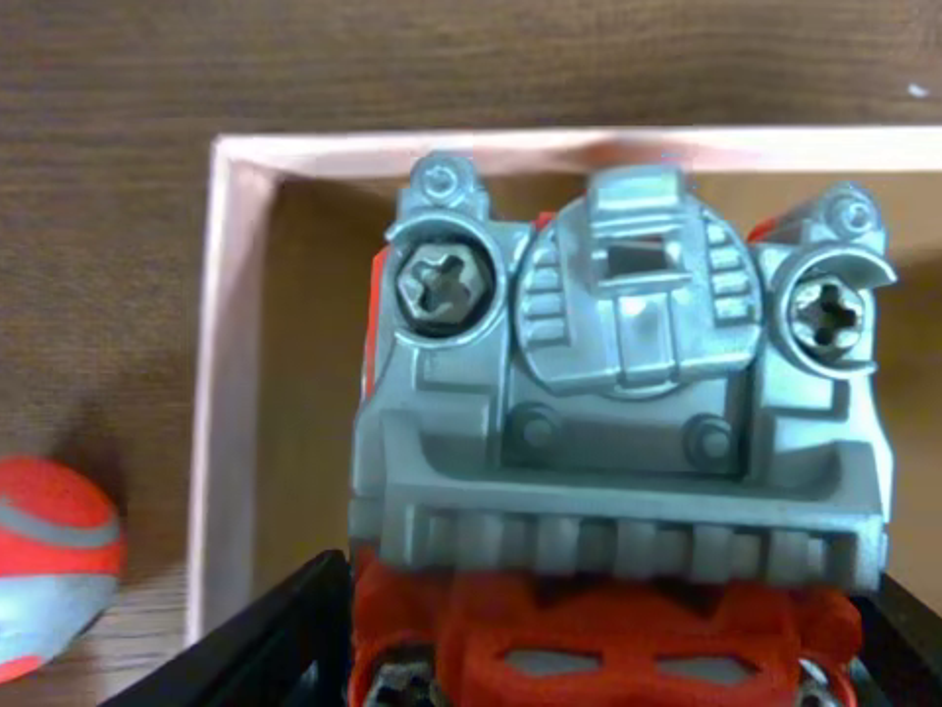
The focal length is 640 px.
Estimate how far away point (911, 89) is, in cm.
19.8
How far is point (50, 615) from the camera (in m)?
0.160
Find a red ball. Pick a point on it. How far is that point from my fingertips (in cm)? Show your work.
Where the fingertips would meet: at (560, 585), depth: about 9.5 cm
Red ball: at (32, 548), depth: about 16.0 cm
Forward = object depth - fingertip depth = 16.0 - 9.5 = 6.5 cm
Right of the fingertips: about -13.4 cm
Down from the fingertips: about 1.5 cm
Distance = sqrt(forward^2 + right^2 + down^2) = sqrt(6.5^2 + (-13.4)^2 + 1.5^2) = 15.0 cm
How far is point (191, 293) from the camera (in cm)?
21.4
